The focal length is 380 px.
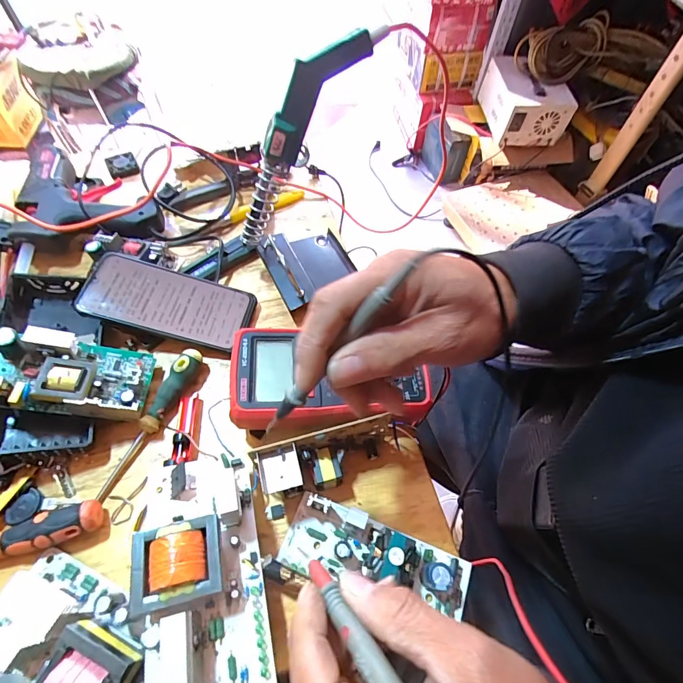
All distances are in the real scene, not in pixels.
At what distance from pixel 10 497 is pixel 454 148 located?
4.731ft

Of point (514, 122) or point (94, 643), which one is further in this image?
point (514, 122)

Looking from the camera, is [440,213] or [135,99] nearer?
[135,99]

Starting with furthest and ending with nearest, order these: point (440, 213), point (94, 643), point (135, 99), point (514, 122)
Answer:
point (440, 213) > point (514, 122) > point (135, 99) > point (94, 643)

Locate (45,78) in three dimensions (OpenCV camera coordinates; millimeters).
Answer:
(-698, -620, 903)

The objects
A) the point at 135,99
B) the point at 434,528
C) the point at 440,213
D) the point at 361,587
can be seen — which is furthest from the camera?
the point at 440,213

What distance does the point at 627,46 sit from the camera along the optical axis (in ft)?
3.665

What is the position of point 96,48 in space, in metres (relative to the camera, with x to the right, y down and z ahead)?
(-0.565, -0.677, 0.884)

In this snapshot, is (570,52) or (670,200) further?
(570,52)

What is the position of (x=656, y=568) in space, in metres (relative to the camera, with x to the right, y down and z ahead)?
(0.188, 0.135, 0.229)

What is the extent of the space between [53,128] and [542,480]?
4.406 ft

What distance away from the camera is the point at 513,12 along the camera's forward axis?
116.1 centimetres

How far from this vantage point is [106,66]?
3.035 feet

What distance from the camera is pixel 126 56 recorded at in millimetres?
933

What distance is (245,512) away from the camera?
0.988ft

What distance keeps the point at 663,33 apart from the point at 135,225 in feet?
5.865

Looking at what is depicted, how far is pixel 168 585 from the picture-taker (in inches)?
9.25

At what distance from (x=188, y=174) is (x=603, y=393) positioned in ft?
1.830

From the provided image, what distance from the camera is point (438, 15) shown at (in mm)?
1205

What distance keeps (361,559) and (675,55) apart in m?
1.318

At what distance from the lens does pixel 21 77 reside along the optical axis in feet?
3.163

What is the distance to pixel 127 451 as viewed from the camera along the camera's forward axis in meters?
0.349

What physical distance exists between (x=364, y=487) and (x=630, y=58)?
1513mm
